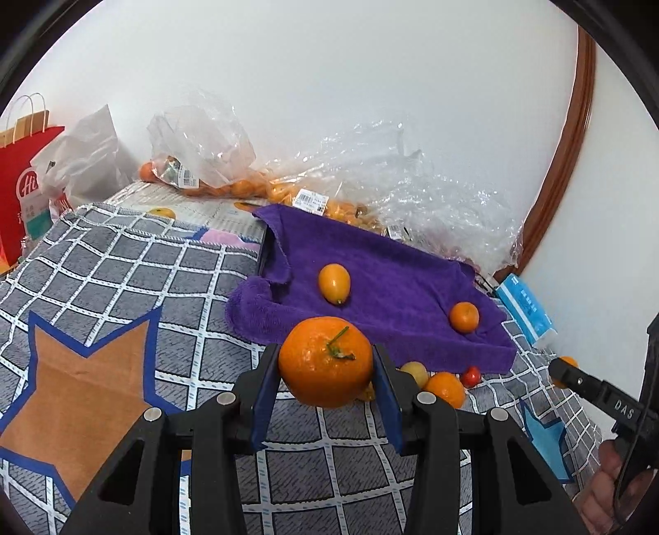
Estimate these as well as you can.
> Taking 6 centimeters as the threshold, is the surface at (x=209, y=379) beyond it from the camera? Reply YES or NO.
YES
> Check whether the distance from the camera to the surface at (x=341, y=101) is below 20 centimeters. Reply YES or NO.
NO
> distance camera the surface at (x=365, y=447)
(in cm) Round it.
14 centimeters
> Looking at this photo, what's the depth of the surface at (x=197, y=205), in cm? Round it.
32 centimeters
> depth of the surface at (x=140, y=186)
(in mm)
313 millimeters
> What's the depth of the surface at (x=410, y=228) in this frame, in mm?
433 millimeters
